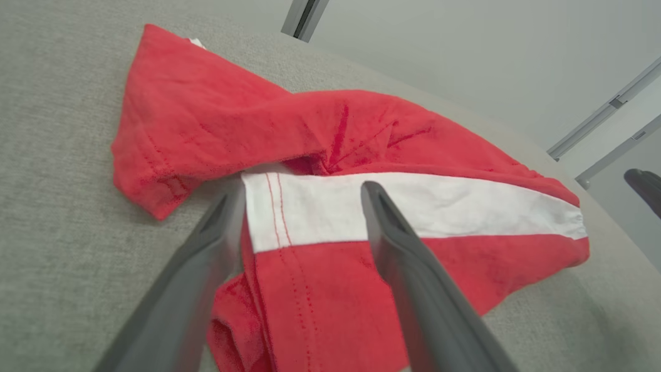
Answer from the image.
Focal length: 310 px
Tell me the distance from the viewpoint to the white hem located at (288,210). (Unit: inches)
Approximately 5.5 inches

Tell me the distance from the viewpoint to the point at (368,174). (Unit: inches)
Approximately 6.7 inches

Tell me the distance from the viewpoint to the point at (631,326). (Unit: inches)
Approximately 10.9 inches

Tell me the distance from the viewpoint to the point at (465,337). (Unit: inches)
Approximately 2.4 inches

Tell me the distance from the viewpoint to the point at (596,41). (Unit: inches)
Approximately 32.2 inches

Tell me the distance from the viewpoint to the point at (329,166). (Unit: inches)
Approximately 6.6 inches

